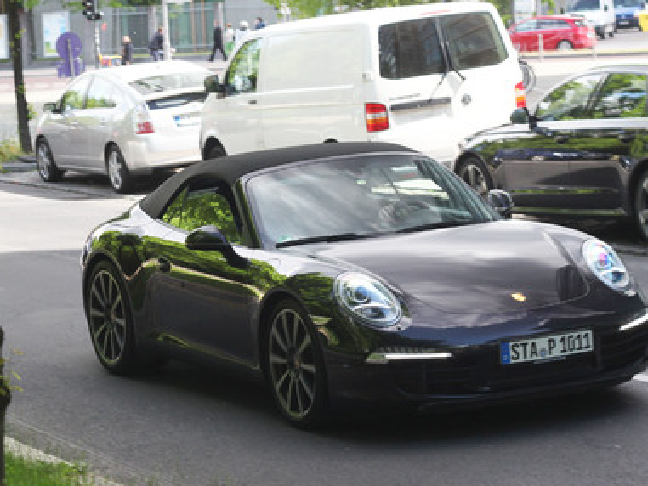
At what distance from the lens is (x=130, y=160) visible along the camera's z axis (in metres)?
22.8

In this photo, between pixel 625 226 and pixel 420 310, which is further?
pixel 625 226

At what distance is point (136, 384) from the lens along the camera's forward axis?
32.0ft

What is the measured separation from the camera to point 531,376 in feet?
25.5

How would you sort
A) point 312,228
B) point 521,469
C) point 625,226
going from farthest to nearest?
point 625,226
point 312,228
point 521,469

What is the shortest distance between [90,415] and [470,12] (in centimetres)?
1066

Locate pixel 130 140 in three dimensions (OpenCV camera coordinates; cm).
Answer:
(-251, -133, 2279)

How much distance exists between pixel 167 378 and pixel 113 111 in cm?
1385

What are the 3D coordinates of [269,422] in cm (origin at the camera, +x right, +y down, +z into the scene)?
(-26, 86, 845)

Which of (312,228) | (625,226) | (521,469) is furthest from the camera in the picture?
(625,226)

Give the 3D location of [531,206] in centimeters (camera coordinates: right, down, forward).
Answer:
(184, -32, 1569)

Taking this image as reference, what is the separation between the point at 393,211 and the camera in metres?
8.98

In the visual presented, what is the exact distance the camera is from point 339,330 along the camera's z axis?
25.5 feet

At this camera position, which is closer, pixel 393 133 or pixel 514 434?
pixel 514 434

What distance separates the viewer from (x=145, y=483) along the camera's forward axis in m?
7.27

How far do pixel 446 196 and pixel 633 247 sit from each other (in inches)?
228

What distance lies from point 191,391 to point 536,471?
280cm

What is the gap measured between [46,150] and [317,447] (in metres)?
18.4

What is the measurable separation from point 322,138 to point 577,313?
11212 mm

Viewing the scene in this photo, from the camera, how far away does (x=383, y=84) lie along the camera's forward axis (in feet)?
59.8

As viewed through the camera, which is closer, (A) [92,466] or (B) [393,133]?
(A) [92,466]

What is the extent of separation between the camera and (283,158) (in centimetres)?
928

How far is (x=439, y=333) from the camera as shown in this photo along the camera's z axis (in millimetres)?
7672
